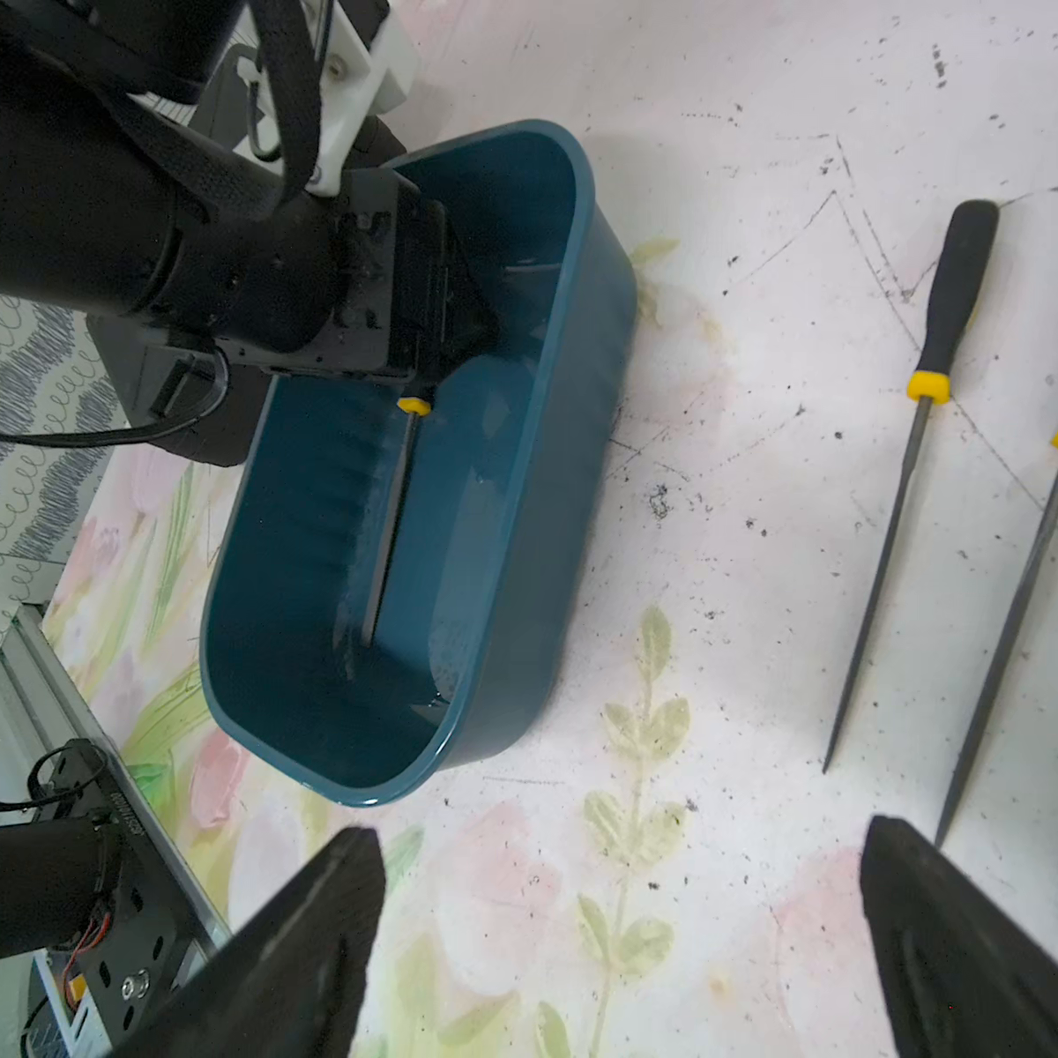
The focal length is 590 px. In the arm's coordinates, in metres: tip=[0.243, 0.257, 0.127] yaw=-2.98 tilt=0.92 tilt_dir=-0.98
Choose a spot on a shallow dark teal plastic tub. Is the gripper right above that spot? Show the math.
Shallow dark teal plastic tub: pixel (320, 703)
Going straight down, the gripper lands at: (788, 803)
Gap right in the image ≈ -0.205 m
Gap up in the image ≈ 0.031 m
Image right, in the arm's axes = (cos(yaw), sin(yaw)) = (cos(-2.98), sin(-2.98)) = (-0.987, -0.161)
Image up, in the arm's axes = (-sin(yaw), cos(yaw)) = (0.161, -0.987)
Move = gap right * image right + gap up * image up = -0.205 * (-0.987, -0.161) + 0.031 * (0.161, -0.987) = (0.207, 0.002) m
New position = tip + move = (0.243, 0.257) + (0.207, 0.002) = (0.450, 0.259) m
Distance to move = sqrt(0.207^2 + 0.002^2) = 0.207 m
Lined up (within 0.02 m)? 0.207 >= 0.02, so no
